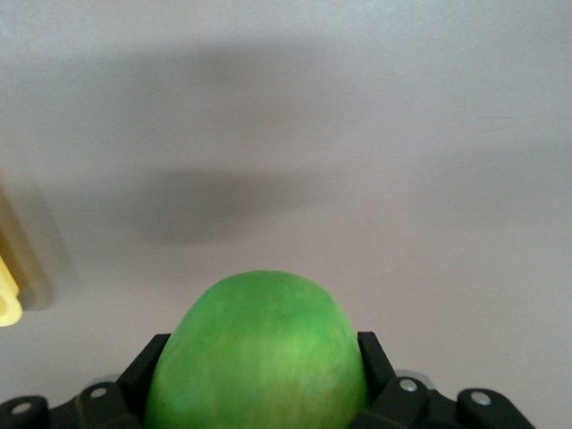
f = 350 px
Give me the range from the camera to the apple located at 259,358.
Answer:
About 10.7 centimeters.
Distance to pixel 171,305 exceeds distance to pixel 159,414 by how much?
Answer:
About 32.2 centimeters.
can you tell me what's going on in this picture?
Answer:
a rounded green object that looks like a fruit sits between two black gripper fingers over a plain pale grey surface, with a bit of something yellow at the left edge.
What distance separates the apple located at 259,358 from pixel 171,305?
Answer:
About 35.6 centimeters.
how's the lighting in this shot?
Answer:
it's soft and a bit dim, with blurry shadows across the pale surface.
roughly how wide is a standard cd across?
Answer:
about 12 centimetres
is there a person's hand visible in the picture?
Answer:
no, there isn't
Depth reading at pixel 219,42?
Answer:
About 27.9 centimeters.
